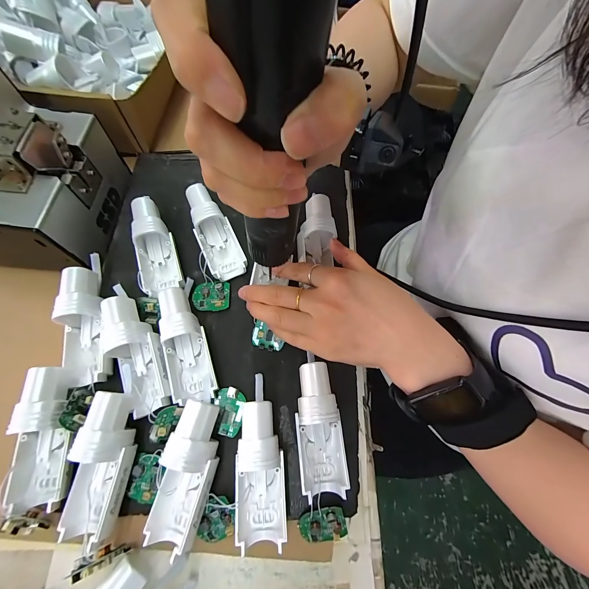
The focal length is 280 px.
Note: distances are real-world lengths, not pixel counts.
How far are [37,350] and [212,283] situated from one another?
0.170m

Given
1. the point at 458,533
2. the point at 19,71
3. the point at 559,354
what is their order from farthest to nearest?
1. the point at 458,533
2. the point at 19,71
3. the point at 559,354

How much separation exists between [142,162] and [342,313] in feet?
0.963

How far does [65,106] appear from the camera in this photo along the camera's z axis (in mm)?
272

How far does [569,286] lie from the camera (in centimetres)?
15.5

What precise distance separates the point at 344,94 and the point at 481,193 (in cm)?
15.2

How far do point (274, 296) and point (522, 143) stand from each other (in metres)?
0.186

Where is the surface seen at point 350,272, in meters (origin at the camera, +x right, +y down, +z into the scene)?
(0.042, -0.016, 0.207)

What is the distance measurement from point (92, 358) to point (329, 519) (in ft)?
0.739

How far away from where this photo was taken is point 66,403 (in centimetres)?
20.2

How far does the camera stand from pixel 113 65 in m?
0.297

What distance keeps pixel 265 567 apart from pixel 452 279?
0.845 ft

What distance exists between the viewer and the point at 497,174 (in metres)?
0.187

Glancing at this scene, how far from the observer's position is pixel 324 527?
202mm

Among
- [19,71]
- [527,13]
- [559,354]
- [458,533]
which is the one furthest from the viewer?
[458,533]

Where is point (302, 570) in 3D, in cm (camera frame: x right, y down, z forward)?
(0.6, 20.0, 20.3)

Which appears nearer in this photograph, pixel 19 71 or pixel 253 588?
pixel 253 588

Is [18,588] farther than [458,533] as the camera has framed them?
No

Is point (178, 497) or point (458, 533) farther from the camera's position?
point (458, 533)

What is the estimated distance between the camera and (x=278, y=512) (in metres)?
0.203

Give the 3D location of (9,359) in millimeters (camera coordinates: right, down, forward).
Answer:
(-255, 58, 250)

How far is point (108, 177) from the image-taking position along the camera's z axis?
28.2 centimetres

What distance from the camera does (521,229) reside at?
180 millimetres
